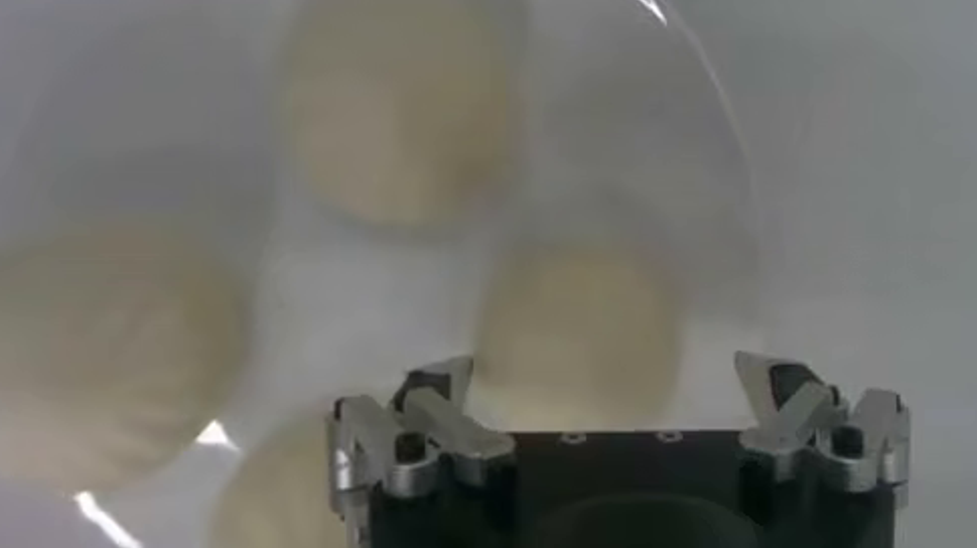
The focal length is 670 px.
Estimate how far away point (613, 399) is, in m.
0.264
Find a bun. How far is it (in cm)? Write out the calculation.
Pixel: (581, 329)
Opposite edges: (478, 336), (679, 336)
Span in the image = 679 - 478 = 201 px
True span ≈ 8.1 cm
Depth = focal length · true span / span in the image = 670 · 8.1 / 201 = 27.0 cm
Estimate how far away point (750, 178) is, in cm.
28.6
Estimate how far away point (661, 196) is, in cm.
26.6
